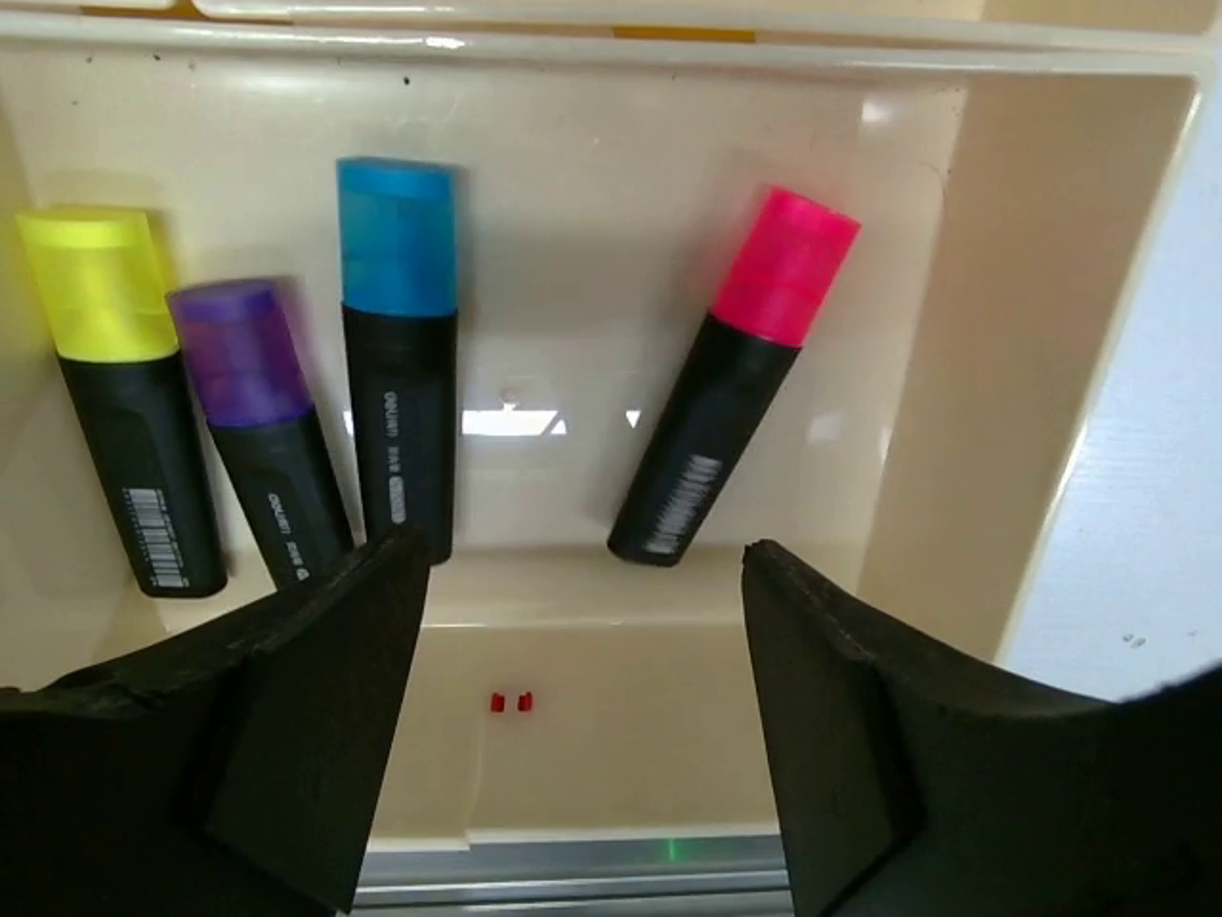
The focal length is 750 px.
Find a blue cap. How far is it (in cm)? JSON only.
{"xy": [396, 205], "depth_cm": 16.2}
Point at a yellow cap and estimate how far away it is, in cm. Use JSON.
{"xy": [100, 281], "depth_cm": 16.5}
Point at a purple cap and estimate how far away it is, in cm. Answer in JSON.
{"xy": [243, 367], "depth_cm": 17.6}
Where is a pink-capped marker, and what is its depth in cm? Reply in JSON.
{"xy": [749, 342], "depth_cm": 18.0}
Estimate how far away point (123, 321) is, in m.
0.170
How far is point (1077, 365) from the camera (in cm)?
13.9
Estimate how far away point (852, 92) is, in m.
0.172
